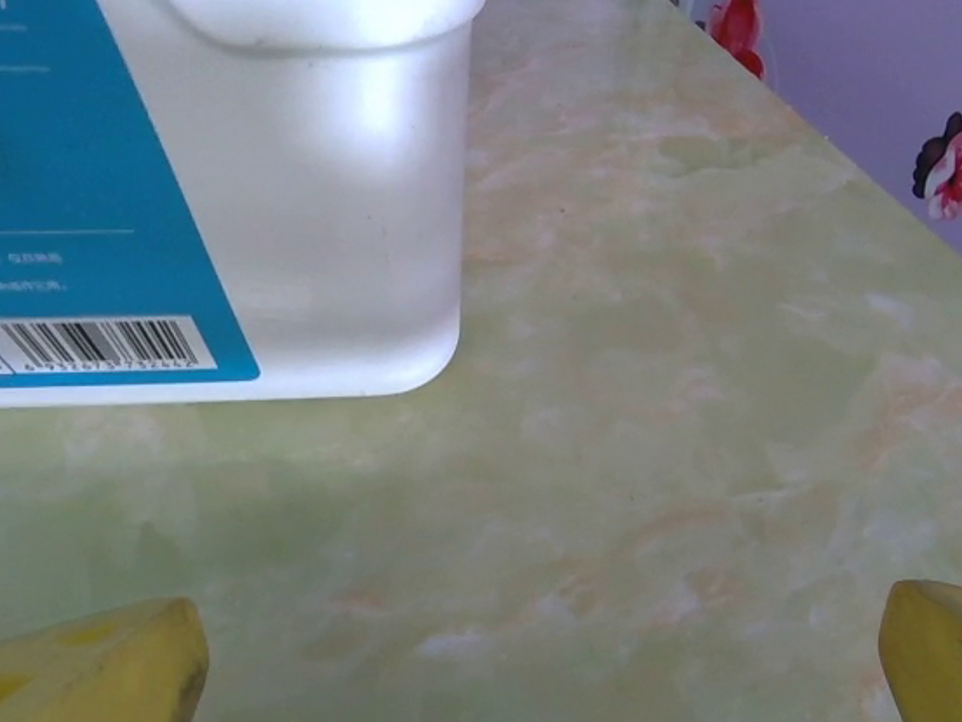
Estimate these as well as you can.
[request] Is the pointing axis of your fingers within 5 cm of the barcode at pixel (103,345)? Answer yes or no.
[reply] No
[request] Compute the distance from the fingertips to the white storage box at pixel (350,167). (Unit: cm) Number only.
[reply] 8.5
[request] Give the straight-line distance between the blue label at pixel (89,202) and the tool tip. (Unit: cm) Number only.
[reply] 11.0
